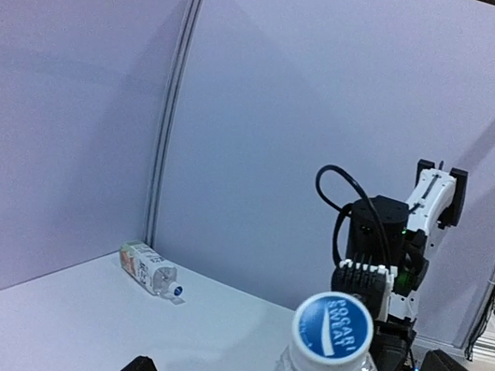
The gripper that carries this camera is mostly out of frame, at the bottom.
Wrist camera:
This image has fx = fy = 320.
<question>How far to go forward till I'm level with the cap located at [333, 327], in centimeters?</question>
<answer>around 1.9 centimeters</answer>
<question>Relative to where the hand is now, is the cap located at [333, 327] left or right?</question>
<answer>right</answer>
